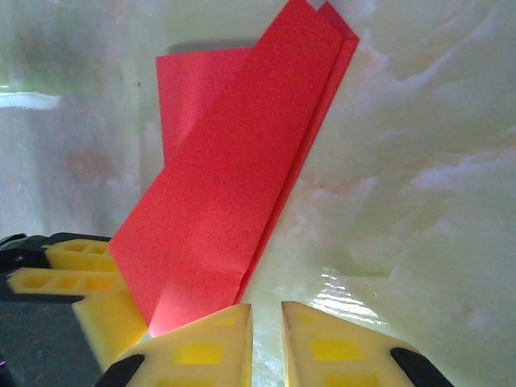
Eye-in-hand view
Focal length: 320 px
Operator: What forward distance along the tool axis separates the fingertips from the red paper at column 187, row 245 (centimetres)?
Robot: 3.5 centimeters
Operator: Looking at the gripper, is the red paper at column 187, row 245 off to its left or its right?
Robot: left
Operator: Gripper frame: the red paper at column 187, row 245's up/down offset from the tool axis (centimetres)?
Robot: 0.2 centimeters up
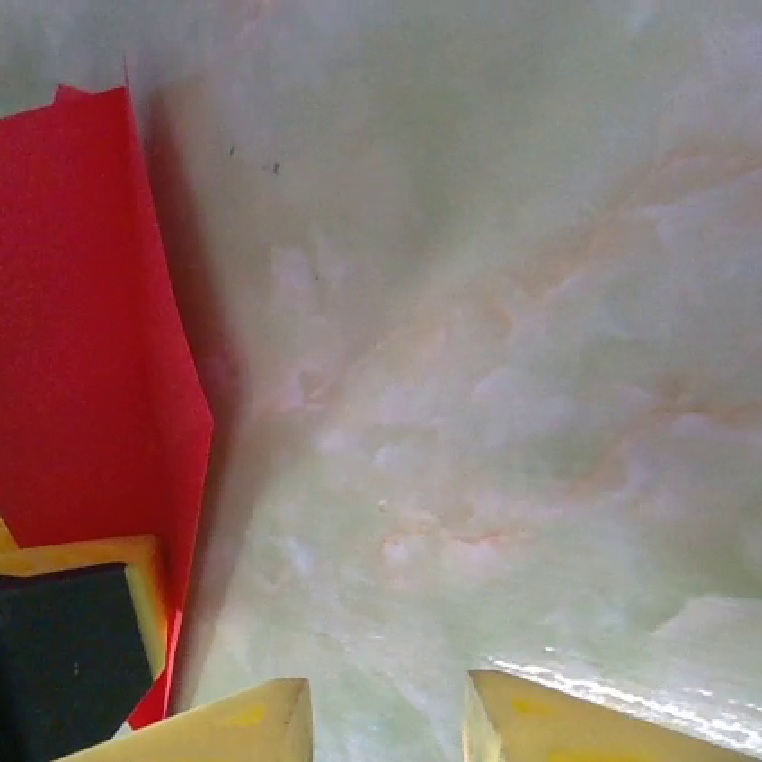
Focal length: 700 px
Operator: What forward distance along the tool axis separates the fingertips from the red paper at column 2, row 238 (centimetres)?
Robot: 10.7 centimeters
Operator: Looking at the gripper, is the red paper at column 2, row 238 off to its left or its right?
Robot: left
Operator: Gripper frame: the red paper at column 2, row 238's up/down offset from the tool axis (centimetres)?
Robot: 4.4 centimeters up
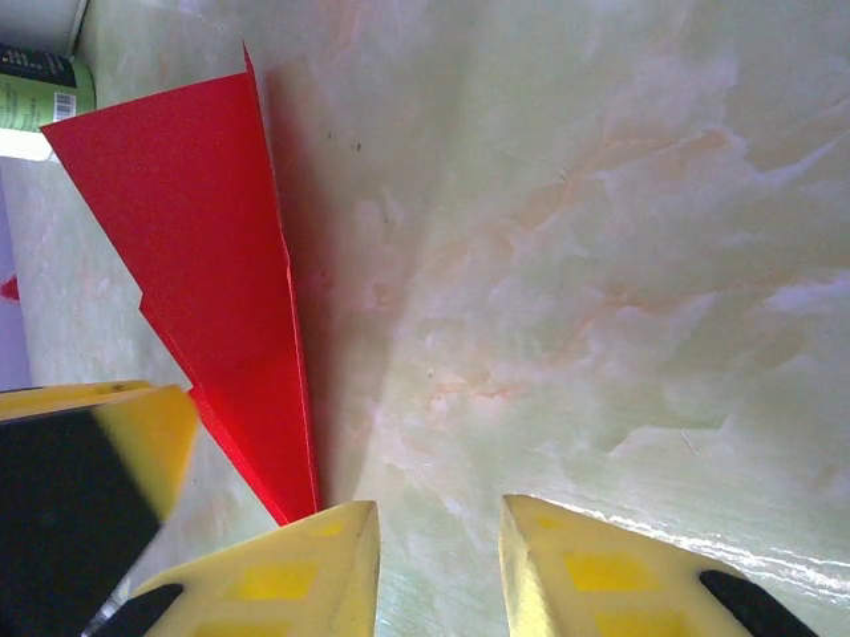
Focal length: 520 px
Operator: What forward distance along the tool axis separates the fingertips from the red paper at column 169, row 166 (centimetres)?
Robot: 12.3 centimeters
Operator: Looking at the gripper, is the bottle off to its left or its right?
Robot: left
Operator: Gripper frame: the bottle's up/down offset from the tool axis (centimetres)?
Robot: 7.0 centimeters up
